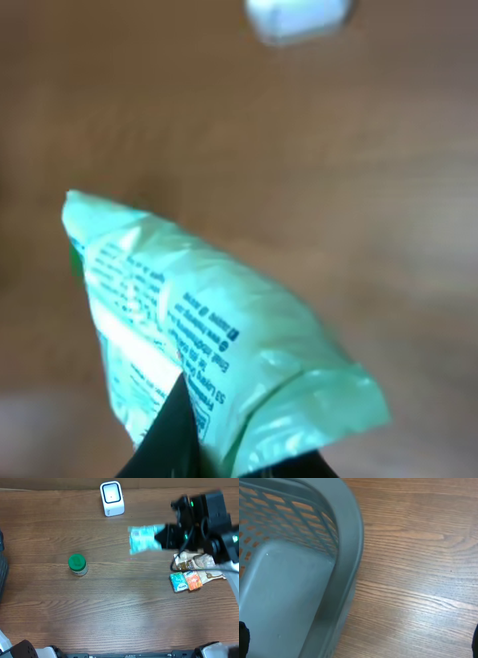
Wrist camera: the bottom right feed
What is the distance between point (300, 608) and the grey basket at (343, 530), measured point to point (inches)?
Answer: Roughly 12.4 inches.
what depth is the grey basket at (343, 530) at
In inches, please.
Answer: Roughly 5.6 inches.
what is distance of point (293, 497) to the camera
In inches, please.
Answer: Roughly 7.5 inches.
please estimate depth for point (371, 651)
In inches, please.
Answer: Roughly 15.4 inches.
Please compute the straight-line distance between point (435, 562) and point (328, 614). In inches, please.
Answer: Roughly 12.5 inches.
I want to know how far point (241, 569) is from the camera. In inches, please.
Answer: Roughly 16.4 inches.
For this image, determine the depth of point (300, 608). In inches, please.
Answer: Roughly 16.4 inches.
